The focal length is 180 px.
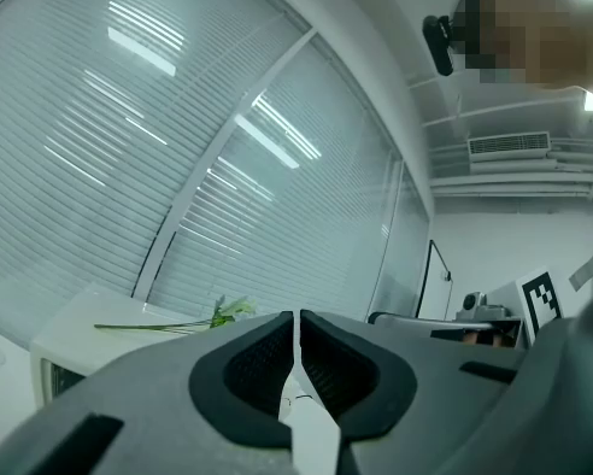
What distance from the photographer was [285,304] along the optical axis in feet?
2.14

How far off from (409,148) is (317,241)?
4.512ft

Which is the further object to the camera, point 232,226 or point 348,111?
point 348,111

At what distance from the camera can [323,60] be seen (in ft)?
2.25

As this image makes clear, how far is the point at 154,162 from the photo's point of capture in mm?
352

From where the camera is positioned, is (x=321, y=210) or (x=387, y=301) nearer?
(x=321, y=210)

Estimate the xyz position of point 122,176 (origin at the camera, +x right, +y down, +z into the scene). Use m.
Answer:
(-0.406, -0.134, 0.308)

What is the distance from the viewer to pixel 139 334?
0.763 feet

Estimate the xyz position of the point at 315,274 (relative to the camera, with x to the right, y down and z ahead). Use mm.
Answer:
(76, 151, 738)

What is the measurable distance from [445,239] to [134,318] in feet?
8.94

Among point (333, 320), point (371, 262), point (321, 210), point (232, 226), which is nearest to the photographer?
point (333, 320)

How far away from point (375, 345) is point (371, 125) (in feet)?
4.16

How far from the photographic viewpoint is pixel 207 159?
0.42 metres

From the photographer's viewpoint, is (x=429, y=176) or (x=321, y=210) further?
(x=429, y=176)

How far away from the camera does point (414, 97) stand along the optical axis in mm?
1493

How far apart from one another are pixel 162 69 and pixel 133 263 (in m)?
0.52

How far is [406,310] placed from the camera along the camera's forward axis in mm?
1612

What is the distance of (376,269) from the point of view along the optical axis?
1.09 metres

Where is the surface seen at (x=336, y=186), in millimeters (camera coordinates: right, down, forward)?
(182, -228, 785)

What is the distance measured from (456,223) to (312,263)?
7.559 feet

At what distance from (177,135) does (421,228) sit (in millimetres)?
2144

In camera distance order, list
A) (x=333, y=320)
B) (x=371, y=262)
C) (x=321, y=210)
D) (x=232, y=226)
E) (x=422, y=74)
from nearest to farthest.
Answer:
(x=333, y=320)
(x=232, y=226)
(x=321, y=210)
(x=371, y=262)
(x=422, y=74)

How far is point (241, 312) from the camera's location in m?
0.35
